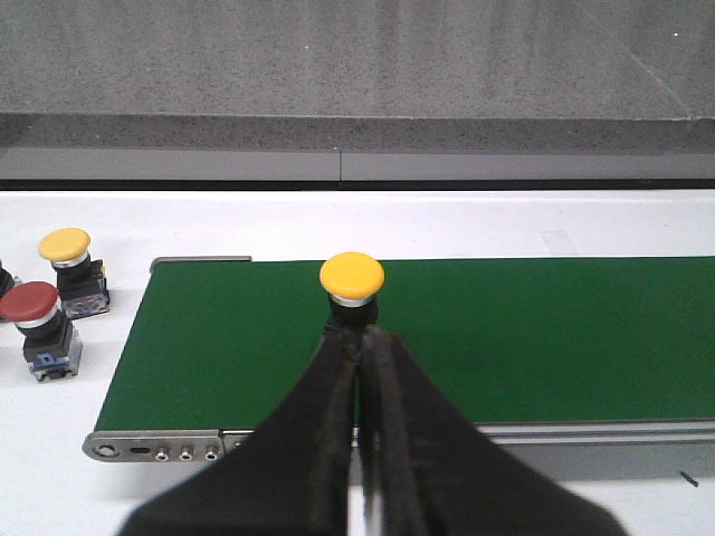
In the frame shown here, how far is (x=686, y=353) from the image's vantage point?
37.6cm

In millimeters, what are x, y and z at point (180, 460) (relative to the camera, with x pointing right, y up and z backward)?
(-106, -130, -330)

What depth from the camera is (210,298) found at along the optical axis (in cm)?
40.8

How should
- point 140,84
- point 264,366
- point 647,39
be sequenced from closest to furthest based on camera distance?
point 264,366, point 140,84, point 647,39

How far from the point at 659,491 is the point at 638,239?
0.285 metres

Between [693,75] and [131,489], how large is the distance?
2.443ft

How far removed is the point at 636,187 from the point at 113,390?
1.953 ft

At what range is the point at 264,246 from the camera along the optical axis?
0.558 m

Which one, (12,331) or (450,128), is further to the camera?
(450,128)

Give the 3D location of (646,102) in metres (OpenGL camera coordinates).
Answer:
(0.322, 0.158, -0.618)

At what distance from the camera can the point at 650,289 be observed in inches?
16.71

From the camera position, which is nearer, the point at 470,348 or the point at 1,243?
the point at 470,348

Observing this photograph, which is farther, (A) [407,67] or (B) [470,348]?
(A) [407,67]

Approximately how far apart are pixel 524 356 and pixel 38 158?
0.540m

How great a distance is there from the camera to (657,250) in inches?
22.46

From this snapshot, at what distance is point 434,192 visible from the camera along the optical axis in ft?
2.096

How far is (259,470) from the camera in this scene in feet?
0.210

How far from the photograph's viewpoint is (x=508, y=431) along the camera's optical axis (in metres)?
0.333

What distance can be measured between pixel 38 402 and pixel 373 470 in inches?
16.38

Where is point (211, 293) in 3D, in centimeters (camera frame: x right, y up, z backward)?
(-11.0, -3.8, -41.2)

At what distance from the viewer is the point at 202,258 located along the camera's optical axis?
17.27 inches

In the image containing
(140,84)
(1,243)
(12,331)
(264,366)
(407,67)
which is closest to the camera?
(264,366)

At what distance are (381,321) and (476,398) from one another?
0.282 ft
